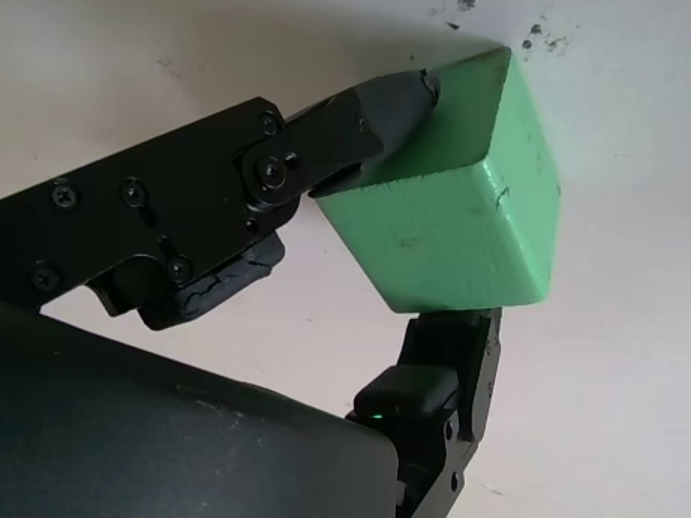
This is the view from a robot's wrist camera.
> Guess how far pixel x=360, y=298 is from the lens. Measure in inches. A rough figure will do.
Pixel x=360, y=298 sits about 10 in away.
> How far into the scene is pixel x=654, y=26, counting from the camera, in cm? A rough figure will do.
It's roughly 14 cm from the lens.
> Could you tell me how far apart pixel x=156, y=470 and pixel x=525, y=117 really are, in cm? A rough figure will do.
Close to 12 cm.
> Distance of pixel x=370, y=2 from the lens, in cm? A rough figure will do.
It's roughly 16 cm from the lens.
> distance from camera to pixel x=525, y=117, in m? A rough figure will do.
Estimated at 0.15 m.
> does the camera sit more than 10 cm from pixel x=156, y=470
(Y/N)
N
